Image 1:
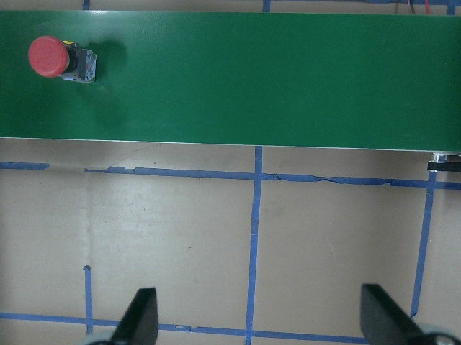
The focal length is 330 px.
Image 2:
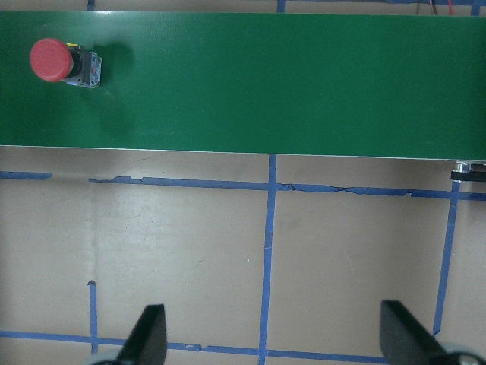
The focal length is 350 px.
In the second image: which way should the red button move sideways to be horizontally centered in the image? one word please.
right
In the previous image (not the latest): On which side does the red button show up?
left
